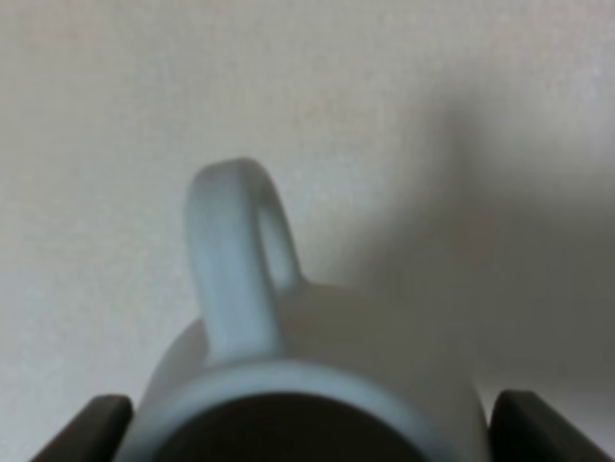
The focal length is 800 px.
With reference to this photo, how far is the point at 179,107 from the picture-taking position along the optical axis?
179 mm

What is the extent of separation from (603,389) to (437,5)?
0.10 m

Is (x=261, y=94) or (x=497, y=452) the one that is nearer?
(x=497, y=452)

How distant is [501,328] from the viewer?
0.625 ft

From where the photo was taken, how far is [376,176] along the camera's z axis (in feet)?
0.59

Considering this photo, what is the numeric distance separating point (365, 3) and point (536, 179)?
5.3cm

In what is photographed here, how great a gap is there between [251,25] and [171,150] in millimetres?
33

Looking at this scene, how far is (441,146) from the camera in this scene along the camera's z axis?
7.03 inches

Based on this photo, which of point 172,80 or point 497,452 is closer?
point 497,452

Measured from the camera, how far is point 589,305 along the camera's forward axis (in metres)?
0.19

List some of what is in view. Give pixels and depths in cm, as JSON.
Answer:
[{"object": "little handle", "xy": [236, 252], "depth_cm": 9.2}]

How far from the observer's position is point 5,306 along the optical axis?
19.7cm

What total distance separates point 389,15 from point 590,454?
0.11 meters

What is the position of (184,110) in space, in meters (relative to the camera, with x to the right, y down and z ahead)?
(-0.027, -0.027, 0.179)

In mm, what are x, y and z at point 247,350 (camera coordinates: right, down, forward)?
(-7, 14, 92)

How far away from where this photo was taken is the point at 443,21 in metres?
0.17

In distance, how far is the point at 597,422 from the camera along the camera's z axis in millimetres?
198
